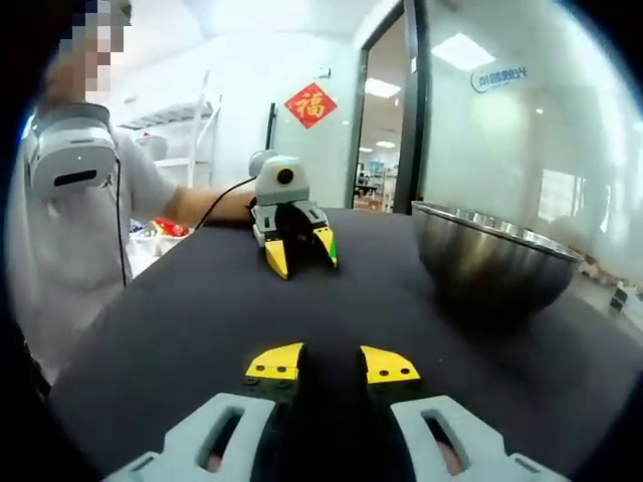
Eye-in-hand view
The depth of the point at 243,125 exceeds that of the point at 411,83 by 0.89 m.
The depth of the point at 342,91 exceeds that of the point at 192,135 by 0.26 m.
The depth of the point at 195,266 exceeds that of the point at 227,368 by 0.11 m.
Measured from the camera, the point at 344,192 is 1.84 m away.
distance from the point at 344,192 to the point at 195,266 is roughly 1.72 m
